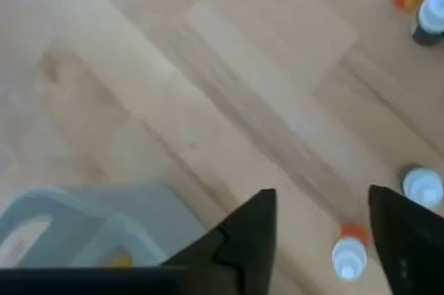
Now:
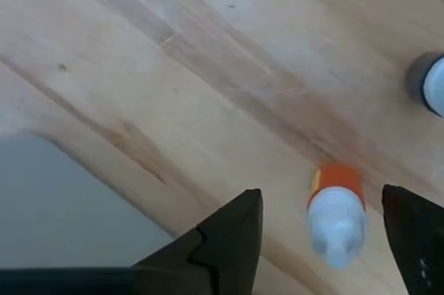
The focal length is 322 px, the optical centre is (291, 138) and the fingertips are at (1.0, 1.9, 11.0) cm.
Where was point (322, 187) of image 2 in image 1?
[341, 236]
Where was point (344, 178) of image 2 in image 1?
[355, 233]
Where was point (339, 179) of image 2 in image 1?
[352, 233]
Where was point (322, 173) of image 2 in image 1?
[342, 228]
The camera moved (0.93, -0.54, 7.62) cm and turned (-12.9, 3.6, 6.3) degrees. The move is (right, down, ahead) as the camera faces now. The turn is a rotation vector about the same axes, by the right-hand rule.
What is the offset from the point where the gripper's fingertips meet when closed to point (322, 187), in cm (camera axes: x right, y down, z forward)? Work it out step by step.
In image 1: (341, 236)
Lens distortion: small
Without the rotation = (341, 236) rotated by (12.9, -3.6, -6.3) degrees = (325, 156)
Parallax in y = 156 - 187 = -31 px
Pixels from centre = 156 - 138 = 18 px
Depth = (focal length * move down - pixels from centre * move ahead) / parallax = (322 * (-0.54) - 18 * 7.62) / (-31) = (-173.88 - 137.16) / (-31) = -311.04 / (-31) = 10.0 cm
Right of the camera = (x - centre x) * depth / focal length = (322 - 291) * 10.0 / 322 = 1.0 cm
Down from the camera = (y - centre y) * depth / focal length = (187 - 138) * 10.0 / 322 = 1.5 cm
From the fingertips = (right, down, depth) - fingertips = (1.0, 1.5, 10.0) - (1.0, 1.9, 11.0) = (0.0, -0.4, -1.0) cm
Between the fingers? yes
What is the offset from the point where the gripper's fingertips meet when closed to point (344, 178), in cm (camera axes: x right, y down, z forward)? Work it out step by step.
In image 1: (355, 233)
Lens distortion: small
Without the rotation = (355, 233) rotated by (12.9, -3.6, -6.3) degrees = (338, 151)
Parallax in y = 151 - 178 = -27 px
Pixels from centre = 151 - 138 = 13 px
Depth = (focal length * move down - pixels from centre * move ahead) / parallax = (322 * (-0.54) - 13 * 7.62) / (-27) = (-173.88 - 99.06) / (-27) = -272.94 / (-27) = 10.1 cm
Right of the camera = (x - centre x) * depth / focal length = (344 - 291) * 10.1 / 322 = 1.7 cm
Down from the camera = (y - centre y) * depth / focal length = (178 - 138) * 10.1 / 322 = 1.3 cm
From the fingertips = (right, down, depth) - fingertips = (1.7, 1.3, 10.1) - (1.0, 1.9, 11.0) = (0.7, -0.6, -0.9) cm
Between the fingers? yes
